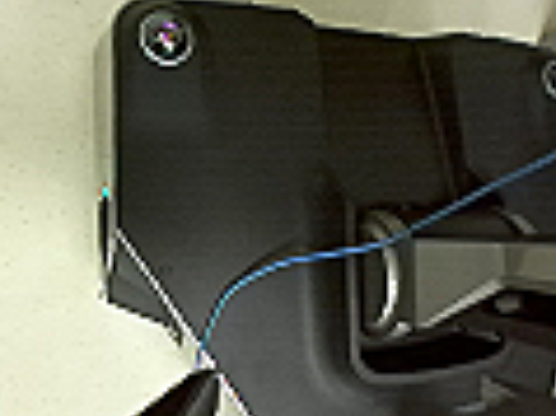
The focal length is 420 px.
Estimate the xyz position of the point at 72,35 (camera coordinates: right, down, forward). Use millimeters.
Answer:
(-326, -275, 668)

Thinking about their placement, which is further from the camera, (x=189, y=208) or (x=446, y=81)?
(x=446, y=81)

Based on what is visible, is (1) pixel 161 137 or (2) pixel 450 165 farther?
(2) pixel 450 165

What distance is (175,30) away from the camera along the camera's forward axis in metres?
0.425

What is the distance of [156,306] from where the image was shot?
17.06 inches

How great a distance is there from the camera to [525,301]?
314 mm

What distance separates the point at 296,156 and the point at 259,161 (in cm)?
4.1

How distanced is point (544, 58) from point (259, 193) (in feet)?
1.541

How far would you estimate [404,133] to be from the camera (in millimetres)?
549

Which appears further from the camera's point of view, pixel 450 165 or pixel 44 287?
pixel 44 287

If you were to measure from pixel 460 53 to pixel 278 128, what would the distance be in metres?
0.286

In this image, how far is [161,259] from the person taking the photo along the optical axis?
40.5 cm

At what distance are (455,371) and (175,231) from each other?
0.323 m

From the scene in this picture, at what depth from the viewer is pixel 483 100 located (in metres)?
0.558

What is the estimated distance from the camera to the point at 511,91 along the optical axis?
0.576 meters

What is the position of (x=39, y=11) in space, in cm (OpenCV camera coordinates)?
(-37.2, -30.6, 65.6)

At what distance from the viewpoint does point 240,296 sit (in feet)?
1.359

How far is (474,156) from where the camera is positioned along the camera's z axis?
1.764ft

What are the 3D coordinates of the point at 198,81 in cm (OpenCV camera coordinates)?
(-8.3, -13.2, 44.0)

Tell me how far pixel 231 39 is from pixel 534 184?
435 mm

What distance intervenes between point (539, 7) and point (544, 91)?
1.819ft

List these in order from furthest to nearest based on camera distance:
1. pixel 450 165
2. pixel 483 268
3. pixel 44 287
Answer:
pixel 44 287, pixel 450 165, pixel 483 268

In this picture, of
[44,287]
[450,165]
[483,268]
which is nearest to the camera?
[483,268]
